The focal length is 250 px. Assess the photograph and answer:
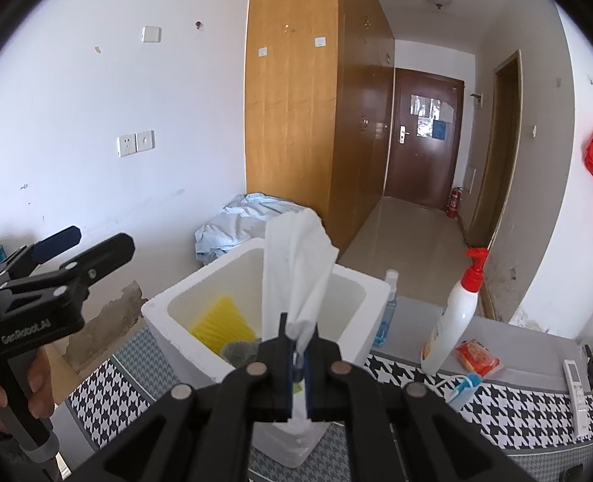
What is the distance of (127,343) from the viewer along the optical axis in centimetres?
31.8

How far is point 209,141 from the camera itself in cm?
120.1

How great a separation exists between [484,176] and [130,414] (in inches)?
114.61

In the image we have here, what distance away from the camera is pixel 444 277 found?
5.731 feet

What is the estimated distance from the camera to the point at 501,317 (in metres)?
1.082

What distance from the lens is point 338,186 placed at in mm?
1474

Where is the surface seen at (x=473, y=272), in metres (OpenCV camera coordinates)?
(0.209, 0.033, 0.234)

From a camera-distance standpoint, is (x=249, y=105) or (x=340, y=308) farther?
(x=249, y=105)

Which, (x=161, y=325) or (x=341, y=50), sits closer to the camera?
(x=161, y=325)

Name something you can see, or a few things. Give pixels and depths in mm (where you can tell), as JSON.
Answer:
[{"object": "small blue spray bottle", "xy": [389, 308]}, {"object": "red packet", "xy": [477, 356], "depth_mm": 278}, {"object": "open white foam box", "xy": [201, 358], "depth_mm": 148}, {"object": "houndstooth cloth", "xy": [509, 409]}, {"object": "white tissue", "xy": [297, 260], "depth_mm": 123}, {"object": "white pump bottle", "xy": [455, 316], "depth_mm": 244}]

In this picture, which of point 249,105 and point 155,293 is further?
point 249,105

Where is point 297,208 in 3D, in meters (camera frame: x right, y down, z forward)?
(0.007, -0.183, 1.400)

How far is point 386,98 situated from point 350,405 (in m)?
3.194

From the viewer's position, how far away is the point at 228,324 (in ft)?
0.844

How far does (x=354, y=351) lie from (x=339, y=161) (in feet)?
4.444

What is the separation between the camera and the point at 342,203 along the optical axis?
1636 millimetres

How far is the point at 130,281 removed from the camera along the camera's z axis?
3.125 feet

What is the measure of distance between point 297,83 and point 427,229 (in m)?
2.221
